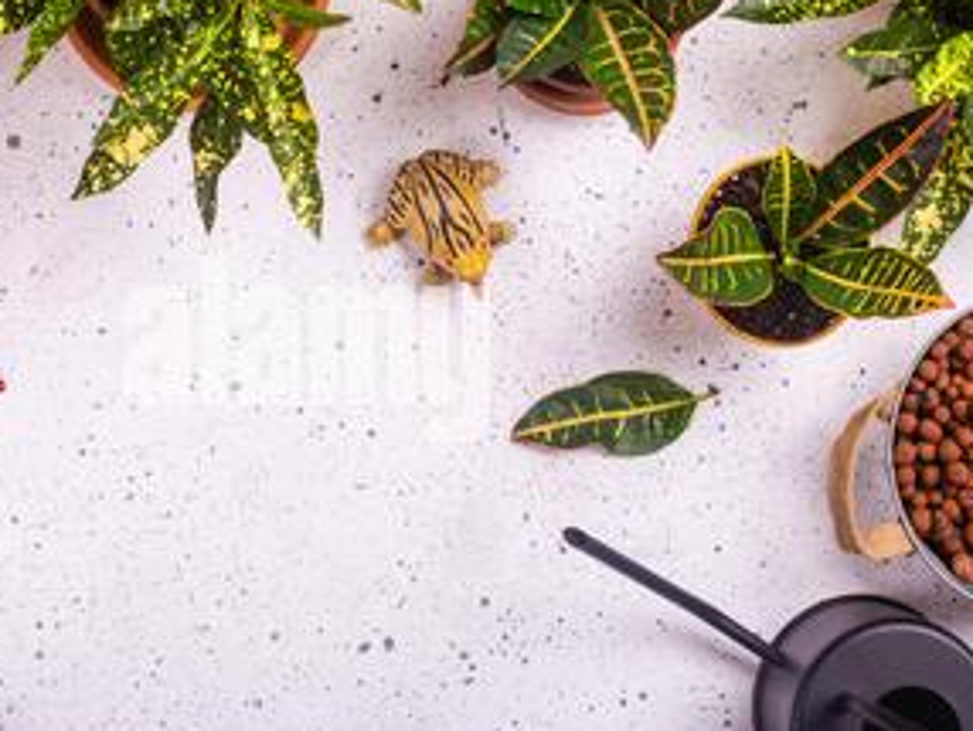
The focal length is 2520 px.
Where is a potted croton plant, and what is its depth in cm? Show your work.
Pixel: (814, 236)
Edges: (699, 297), (954, 124)
Size in the image = √((954 - 699)² + (297 - 124)²) = 308 px
Actual size ≈ 15.8 cm
Depth = focal length × actual size / size in the image = 2520 × 15.8 / 308 = 129.3 cm
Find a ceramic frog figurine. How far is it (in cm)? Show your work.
Pixel: (447, 215)
Edges: (420, 158), (477, 283)
Size in the image = √((477 - 420)² + (283 - 158)²) = 137 px
Actual size ≈ 7.2 cm
Depth = focal length × actual size / size in the image = 2520 × 7.2 / 137 = 132.4 cm
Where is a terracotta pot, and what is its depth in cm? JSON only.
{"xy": [100, 18], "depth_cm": 126.5}
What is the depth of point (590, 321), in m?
1.37
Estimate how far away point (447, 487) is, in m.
1.36
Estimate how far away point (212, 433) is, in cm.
135.7
